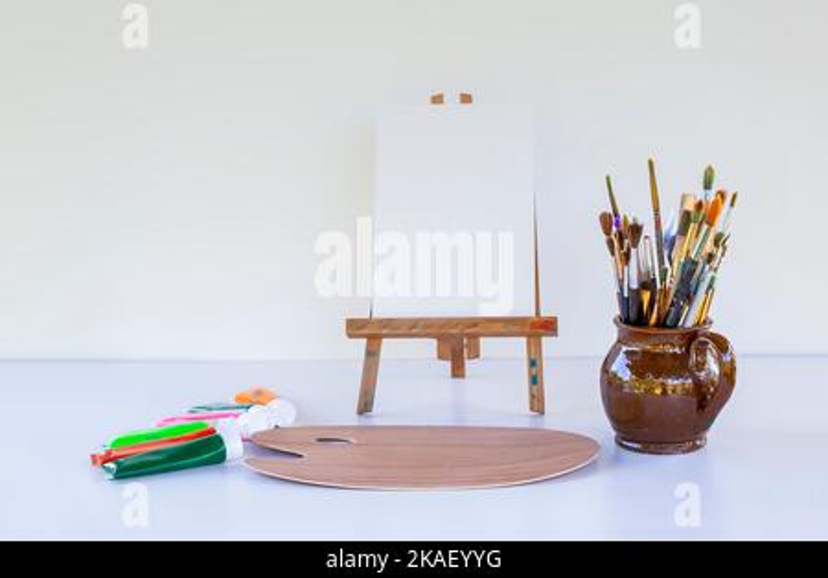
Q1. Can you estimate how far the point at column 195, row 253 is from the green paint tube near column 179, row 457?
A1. Approximately 0.50 meters

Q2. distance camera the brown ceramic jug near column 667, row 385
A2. Approximately 1.35 meters

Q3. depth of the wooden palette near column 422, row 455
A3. Approximately 1.34 meters

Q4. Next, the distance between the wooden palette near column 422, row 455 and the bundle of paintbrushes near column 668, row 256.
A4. Approximately 0.28 meters

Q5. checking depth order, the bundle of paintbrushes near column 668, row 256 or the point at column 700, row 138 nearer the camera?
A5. The bundle of paintbrushes near column 668, row 256

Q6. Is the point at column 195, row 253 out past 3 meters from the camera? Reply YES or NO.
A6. NO

